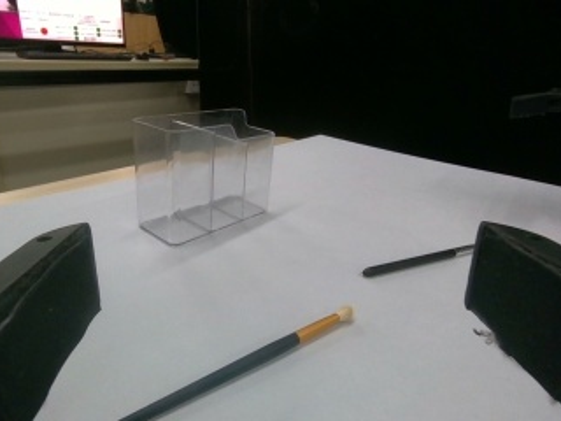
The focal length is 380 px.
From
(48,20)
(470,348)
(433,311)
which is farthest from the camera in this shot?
(48,20)

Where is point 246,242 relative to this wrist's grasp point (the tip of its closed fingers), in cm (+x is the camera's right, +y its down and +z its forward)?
(-3.0, 2.2, 23.0)

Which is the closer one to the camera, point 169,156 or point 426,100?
point 169,156

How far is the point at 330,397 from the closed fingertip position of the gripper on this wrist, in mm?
128

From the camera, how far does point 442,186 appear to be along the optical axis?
1.794 ft

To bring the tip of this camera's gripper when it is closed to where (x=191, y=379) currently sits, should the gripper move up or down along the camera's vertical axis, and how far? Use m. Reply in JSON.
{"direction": "down", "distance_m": 0.083}

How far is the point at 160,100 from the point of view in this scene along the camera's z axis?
1.804m

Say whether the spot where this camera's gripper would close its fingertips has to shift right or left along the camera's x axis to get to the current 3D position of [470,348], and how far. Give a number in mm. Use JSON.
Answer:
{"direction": "right", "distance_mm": 120}

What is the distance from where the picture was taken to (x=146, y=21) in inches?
82.75

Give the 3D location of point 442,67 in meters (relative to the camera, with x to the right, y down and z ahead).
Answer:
(0.504, -0.448, 1.239)

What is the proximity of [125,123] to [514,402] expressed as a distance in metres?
1.764

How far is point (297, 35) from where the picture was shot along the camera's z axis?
61.62 inches

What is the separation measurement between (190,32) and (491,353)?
220.5 centimetres

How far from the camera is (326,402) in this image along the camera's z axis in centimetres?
19.7

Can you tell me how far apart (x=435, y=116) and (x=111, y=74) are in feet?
3.426

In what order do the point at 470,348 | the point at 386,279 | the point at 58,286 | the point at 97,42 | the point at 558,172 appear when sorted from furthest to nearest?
the point at 97,42 → the point at 558,172 → the point at 386,279 → the point at 470,348 → the point at 58,286

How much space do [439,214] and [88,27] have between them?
5.978 ft

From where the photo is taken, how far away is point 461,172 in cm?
62.1

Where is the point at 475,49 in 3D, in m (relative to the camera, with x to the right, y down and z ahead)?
(0.570, -0.471, 1.169)

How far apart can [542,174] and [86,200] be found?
1.202m

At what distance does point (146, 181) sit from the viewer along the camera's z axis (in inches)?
12.57

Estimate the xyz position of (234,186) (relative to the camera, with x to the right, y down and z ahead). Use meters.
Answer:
(-0.044, -0.022, 0.355)

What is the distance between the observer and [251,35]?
149.4 cm

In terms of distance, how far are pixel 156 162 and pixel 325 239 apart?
0.171 metres

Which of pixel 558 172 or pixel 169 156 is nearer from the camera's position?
pixel 169 156

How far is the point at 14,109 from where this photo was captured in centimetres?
128.3

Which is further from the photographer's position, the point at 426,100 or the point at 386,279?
the point at 426,100
